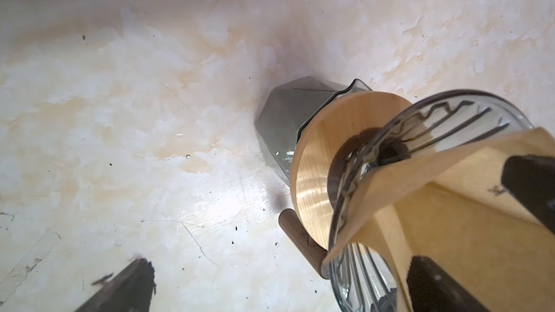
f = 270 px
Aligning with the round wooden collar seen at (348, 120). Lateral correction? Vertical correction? right 4.2 cm / up 1.7 cm
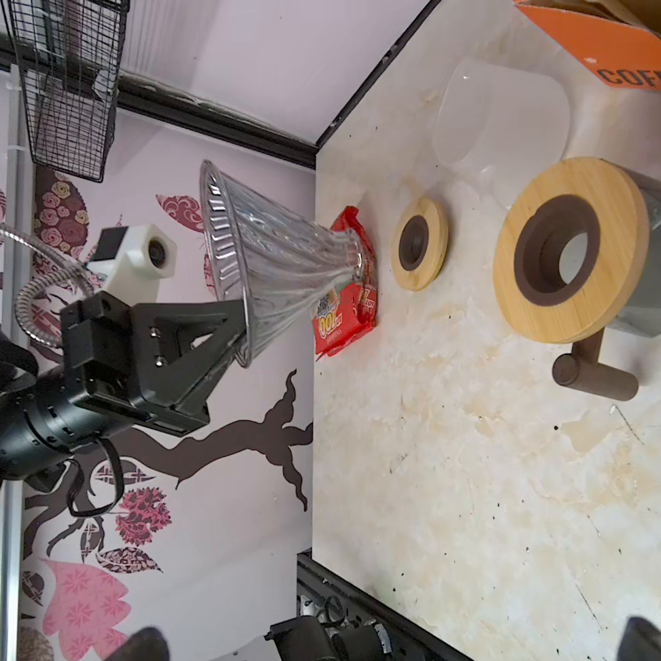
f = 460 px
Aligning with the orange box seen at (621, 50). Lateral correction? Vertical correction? right 15.2 cm / up 13.5 cm
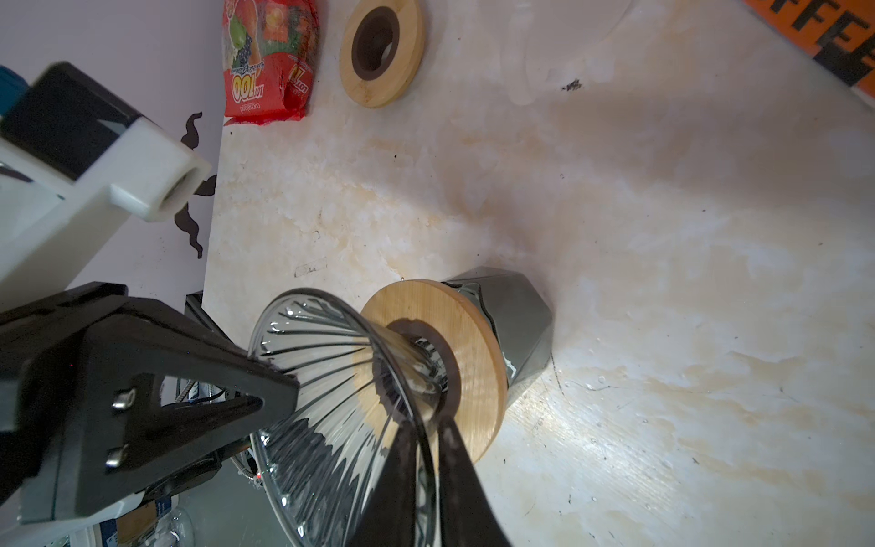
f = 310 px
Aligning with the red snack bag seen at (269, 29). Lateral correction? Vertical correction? left 17.1 cm / up 15.0 cm
